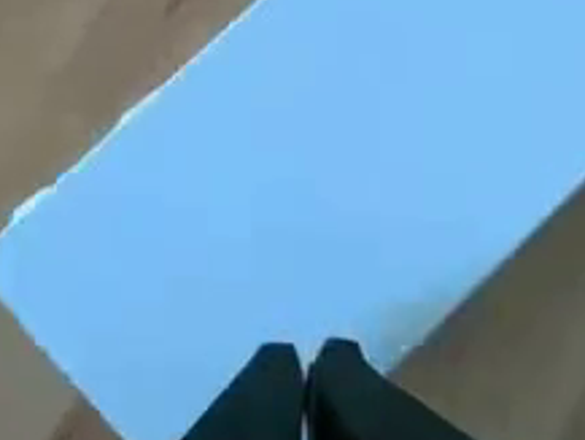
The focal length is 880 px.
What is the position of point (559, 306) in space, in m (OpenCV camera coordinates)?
(0.059, 0.019, 0.199)

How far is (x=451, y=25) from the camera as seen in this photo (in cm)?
13.2

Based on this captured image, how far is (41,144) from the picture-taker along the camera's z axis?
0.605 feet

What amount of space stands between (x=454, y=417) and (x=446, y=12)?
0.090 metres

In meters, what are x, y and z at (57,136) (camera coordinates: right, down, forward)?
(-0.051, -0.018, 0.186)

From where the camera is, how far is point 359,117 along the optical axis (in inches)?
5.07

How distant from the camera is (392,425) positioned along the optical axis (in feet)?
0.270

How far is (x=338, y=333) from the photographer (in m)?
0.120

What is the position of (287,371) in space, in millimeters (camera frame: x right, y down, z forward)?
(-1, 17, 97)

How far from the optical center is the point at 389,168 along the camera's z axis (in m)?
0.127

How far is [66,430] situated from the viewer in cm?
16.7

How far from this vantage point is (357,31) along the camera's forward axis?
131 mm

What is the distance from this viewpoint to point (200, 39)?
0.201m
